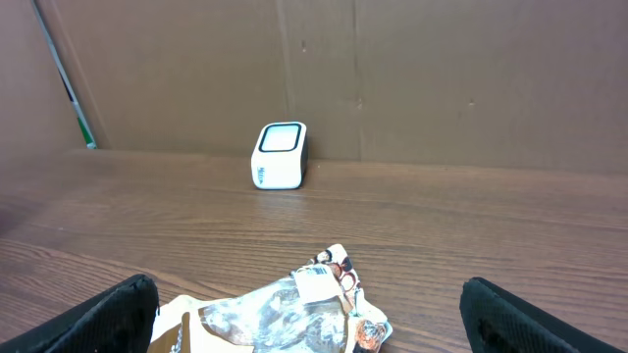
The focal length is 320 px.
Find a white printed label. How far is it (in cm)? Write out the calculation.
Location: (317, 283)
Edge pixels: (297, 289), (335, 278)
Span in the image = sqrt((335 - 297)**2 + (289 - 278)**2) = 40 px
Real span ~ 3.8 cm
Depth = focal length * real span / span in the image = 320 * 3.8 / 40 = 30.4 cm
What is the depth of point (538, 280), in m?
0.322
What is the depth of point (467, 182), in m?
0.521
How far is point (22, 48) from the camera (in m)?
0.862
